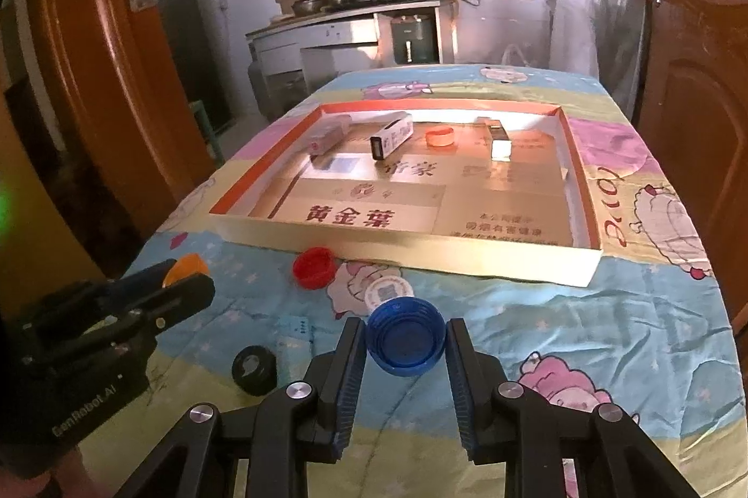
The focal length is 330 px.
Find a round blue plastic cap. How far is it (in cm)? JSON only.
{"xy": [406, 342], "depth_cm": 12.3}
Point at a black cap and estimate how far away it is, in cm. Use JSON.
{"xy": [255, 369], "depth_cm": 16.4}
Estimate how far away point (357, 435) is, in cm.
14.3
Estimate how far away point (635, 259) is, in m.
0.198
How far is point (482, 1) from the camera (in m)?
1.589
